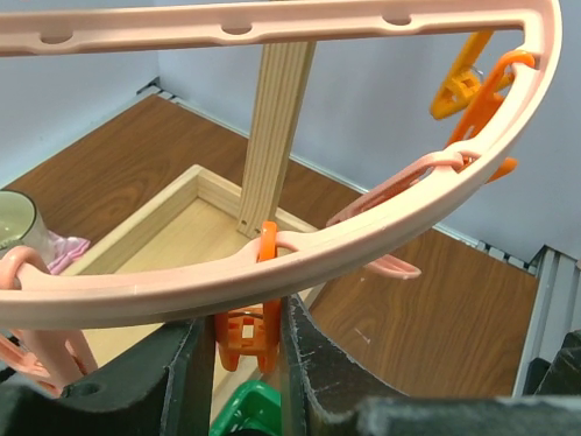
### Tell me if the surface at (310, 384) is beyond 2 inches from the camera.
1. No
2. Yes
2

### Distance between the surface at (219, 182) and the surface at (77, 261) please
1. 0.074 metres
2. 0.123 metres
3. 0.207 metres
3

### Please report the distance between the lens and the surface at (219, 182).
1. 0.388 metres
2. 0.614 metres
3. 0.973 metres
2

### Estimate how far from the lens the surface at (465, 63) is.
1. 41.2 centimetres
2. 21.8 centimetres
2

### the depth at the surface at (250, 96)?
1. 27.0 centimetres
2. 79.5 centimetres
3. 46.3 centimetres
2

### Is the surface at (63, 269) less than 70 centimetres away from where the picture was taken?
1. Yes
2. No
1

